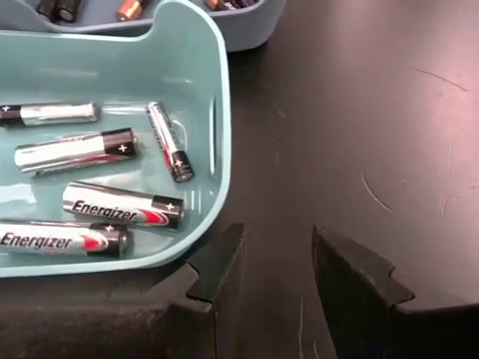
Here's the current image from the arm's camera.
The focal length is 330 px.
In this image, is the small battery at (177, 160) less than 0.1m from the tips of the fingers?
yep
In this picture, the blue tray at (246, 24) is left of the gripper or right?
left
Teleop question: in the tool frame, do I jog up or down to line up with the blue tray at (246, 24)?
up
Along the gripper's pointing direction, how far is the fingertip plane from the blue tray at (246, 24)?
3.9in
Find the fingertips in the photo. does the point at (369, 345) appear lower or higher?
lower
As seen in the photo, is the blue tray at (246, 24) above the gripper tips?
yep
